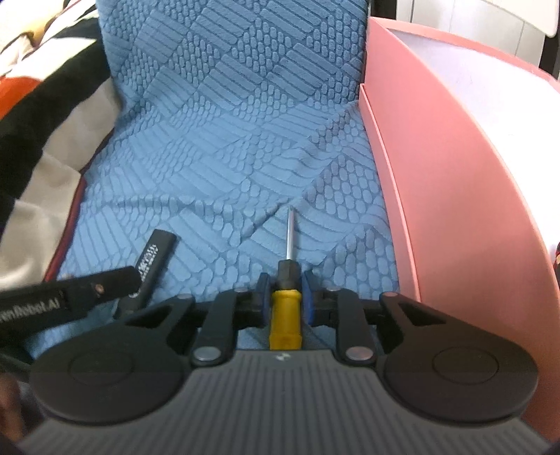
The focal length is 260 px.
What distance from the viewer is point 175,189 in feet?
0.77

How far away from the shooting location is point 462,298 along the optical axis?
0.283 feet

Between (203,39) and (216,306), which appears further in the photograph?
(203,39)

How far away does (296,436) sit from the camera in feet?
0.11

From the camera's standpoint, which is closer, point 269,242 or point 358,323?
point 358,323

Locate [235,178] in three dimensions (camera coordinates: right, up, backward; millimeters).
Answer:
(-45, 34, -235)

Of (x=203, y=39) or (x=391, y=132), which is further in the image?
(x=203, y=39)

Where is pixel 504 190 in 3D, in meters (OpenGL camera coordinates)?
(0.075, 0.008, -0.064)

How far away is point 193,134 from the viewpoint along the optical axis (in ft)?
0.94

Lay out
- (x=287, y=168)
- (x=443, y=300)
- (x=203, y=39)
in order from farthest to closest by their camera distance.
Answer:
(x=203, y=39) → (x=287, y=168) → (x=443, y=300)

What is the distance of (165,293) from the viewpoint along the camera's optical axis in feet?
0.56

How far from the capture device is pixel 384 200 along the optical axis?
0.21 meters

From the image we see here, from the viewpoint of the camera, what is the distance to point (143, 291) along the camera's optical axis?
16.5 cm

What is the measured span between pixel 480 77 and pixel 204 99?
0.37 metres

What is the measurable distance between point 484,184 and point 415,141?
0.07m

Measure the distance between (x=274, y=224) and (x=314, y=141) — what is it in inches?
4.05

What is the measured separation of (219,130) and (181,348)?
0.876ft

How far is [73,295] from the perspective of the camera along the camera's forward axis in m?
0.08

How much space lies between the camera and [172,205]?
0.22 m

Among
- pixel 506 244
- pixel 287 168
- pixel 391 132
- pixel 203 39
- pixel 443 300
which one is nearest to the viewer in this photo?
pixel 506 244

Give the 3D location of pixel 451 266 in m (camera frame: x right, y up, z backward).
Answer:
(0.076, -0.024, -0.099)

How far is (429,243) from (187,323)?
0.12 meters

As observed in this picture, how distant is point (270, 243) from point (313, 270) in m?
0.04
